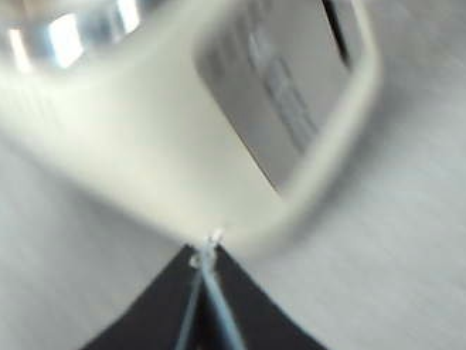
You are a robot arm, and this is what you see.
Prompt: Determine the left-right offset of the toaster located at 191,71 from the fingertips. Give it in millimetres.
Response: left: 7

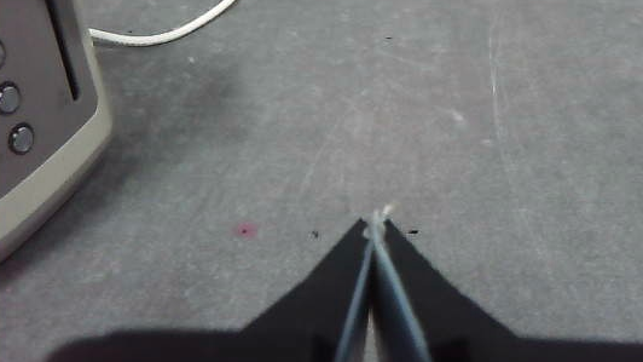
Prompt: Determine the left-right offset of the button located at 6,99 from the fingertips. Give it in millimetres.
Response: left: 159

